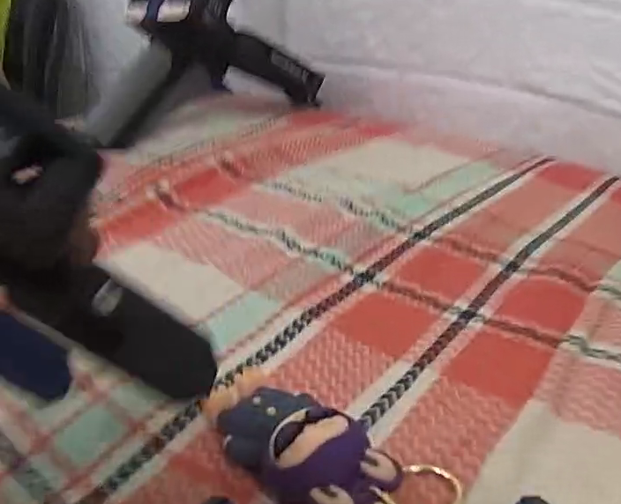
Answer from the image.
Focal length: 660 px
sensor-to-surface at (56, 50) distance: 693 millimeters
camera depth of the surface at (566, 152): 453 millimeters
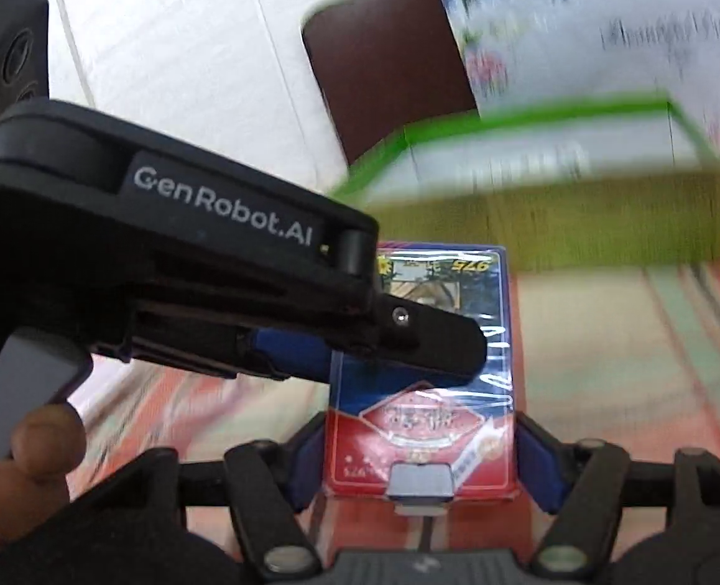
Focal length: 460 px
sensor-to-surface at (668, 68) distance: 378 millimeters
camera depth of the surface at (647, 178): 207 millimeters
